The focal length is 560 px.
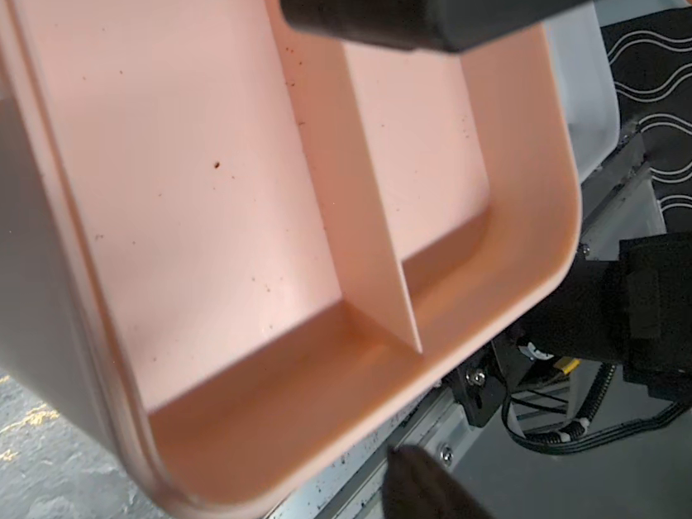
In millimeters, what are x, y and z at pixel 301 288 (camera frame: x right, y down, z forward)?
(-15, 8, 172)

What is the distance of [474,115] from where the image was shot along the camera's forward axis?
0.210 m

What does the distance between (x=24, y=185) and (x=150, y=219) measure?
0.043 meters

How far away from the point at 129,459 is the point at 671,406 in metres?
0.393

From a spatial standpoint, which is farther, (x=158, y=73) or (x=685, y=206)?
(x=685, y=206)

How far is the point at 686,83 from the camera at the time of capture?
625 millimetres

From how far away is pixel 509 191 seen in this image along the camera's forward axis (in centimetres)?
21.4

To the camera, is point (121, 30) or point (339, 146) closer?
point (121, 30)

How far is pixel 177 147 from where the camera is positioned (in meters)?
0.140

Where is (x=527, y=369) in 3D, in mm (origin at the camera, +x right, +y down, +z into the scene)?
(121, 69, 464)

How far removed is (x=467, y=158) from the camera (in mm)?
209

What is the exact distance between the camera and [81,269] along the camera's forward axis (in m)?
0.093

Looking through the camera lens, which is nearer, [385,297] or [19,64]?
[19,64]

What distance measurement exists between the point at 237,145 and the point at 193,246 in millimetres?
30

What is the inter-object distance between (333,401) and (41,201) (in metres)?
0.093

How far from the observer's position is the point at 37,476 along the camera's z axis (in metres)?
0.209

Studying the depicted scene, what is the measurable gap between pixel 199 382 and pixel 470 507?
0.266 feet

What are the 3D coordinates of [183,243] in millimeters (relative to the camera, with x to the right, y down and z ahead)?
(-44, -4, 144)

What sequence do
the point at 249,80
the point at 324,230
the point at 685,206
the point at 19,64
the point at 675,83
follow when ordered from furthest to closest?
the point at 685,206, the point at 675,83, the point at 324,230, the point at 249,80, the point at 19,64

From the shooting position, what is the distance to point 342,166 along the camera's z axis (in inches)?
6.42

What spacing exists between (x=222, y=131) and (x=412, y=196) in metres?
0.070

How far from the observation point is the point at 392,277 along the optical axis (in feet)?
0.547

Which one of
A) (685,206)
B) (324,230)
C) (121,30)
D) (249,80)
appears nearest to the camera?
(121,30)
